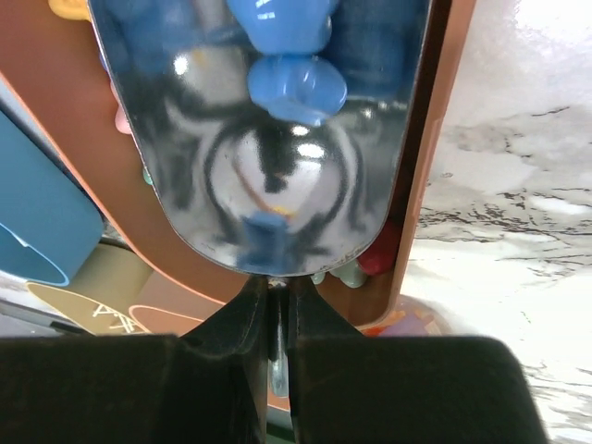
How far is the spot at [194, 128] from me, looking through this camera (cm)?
~9.0 centimetres
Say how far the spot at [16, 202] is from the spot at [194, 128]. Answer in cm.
~13.6 centimetres
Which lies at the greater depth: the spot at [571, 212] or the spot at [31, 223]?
the spot at [31, 223]
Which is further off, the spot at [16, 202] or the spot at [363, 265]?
the spot at [16, 202]
